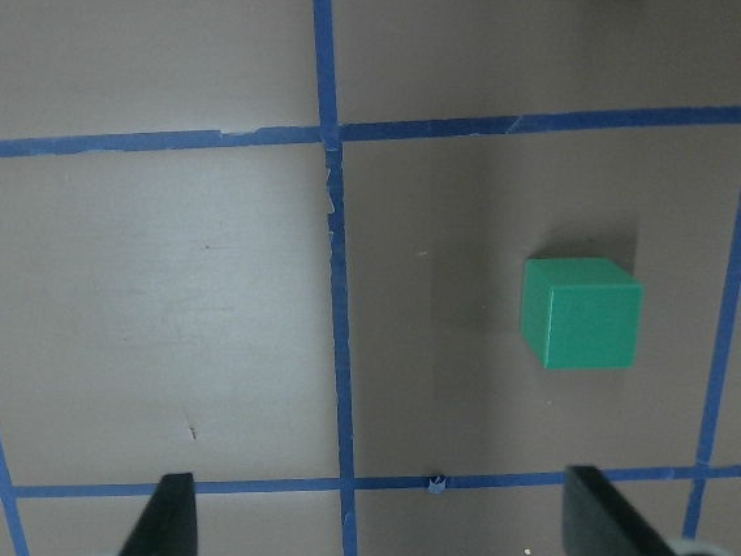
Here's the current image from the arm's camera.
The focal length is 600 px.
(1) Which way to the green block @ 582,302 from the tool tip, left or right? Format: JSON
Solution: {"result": "right"}
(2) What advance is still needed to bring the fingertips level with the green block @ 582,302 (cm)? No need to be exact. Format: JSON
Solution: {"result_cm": 16}
